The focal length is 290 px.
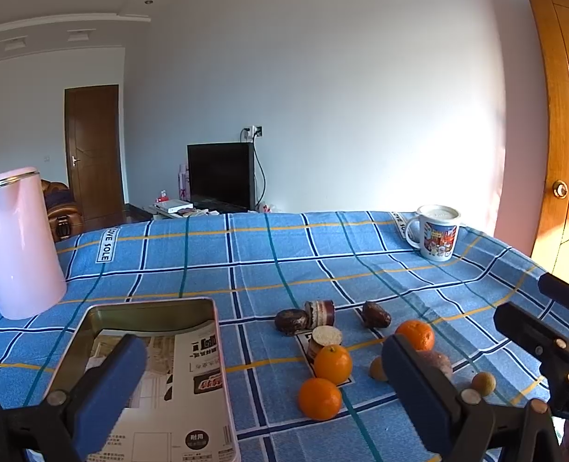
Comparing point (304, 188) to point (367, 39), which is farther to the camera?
point (304, 188)

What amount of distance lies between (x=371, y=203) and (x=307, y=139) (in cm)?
52.6

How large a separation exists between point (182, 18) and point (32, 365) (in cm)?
314.6

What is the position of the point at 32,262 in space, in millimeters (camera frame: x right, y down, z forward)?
(-361, 36, 289)

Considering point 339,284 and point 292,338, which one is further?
point 339,284

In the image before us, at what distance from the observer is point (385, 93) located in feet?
3.977

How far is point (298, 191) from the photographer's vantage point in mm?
1733

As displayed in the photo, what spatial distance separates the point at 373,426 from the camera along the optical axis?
0.186m

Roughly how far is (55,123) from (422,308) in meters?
4.521

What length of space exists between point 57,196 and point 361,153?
3.294 m

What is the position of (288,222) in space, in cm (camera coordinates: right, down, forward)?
(0.7, -1.8, 56.7)

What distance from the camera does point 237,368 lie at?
0.832 feet

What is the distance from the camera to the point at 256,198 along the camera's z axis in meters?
1.923

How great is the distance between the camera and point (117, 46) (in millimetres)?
3147

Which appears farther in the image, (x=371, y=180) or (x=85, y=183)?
(x=85, y=183)

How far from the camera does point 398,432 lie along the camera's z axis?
6.98 inches

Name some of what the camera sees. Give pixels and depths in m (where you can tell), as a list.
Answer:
- pink kettle (17, 242): 0.265 m
- open pink tin (224, 403)
- printed mug (436, 233): 0.508 m

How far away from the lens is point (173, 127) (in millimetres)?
2619
